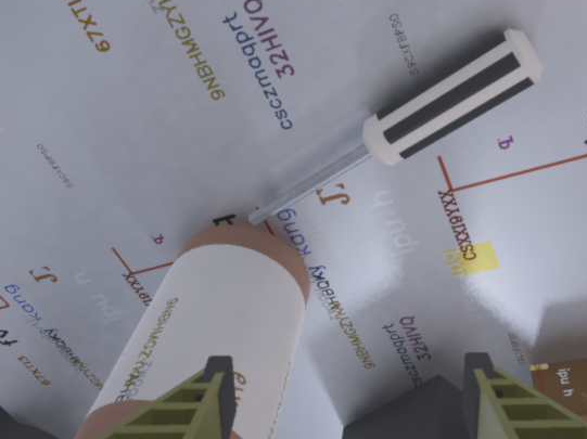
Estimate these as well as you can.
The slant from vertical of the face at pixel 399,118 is 37°.
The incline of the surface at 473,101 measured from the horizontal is 8°.
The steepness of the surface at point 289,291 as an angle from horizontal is 90°.
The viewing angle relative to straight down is 39°.
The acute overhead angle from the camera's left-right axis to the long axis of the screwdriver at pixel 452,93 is 41°.
